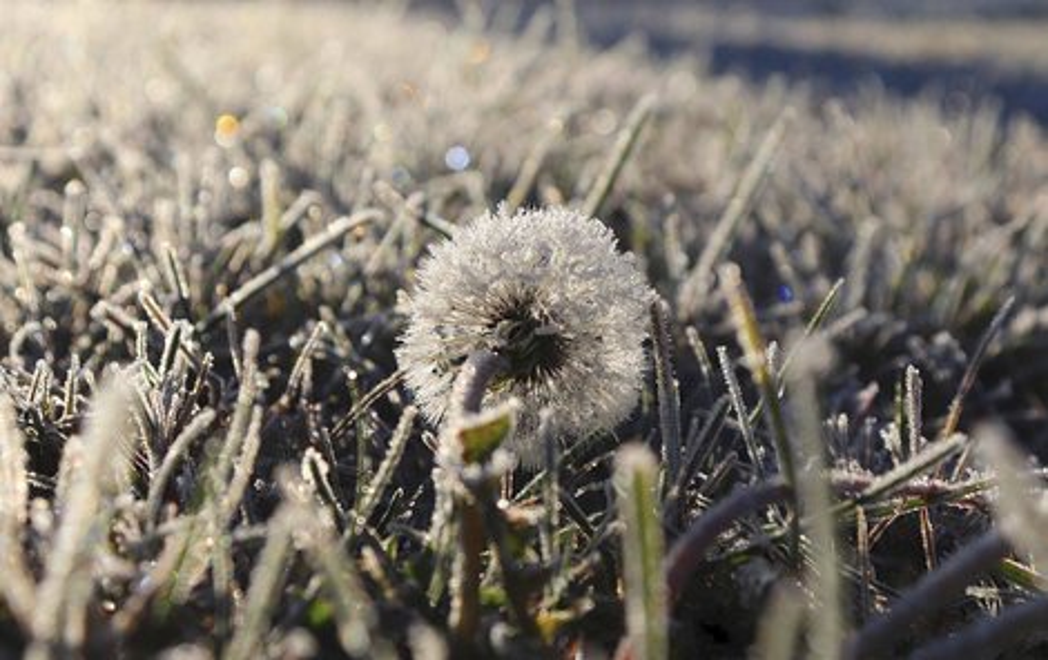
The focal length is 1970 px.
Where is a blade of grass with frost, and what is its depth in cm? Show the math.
Pixel: (217, 484)
Edges: (183, 600), (257, 333)
Span in the image = sqrt((257 - 183)**2 + (600 - 333)**2) = 277 px
True span ~ 3.9 cm
Depth = focal length * true span / span in the image = 1970 * 3.9 / 277 = 27.7 cm
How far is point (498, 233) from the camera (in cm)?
30.9
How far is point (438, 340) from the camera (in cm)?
30.7
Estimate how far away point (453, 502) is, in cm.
27.8
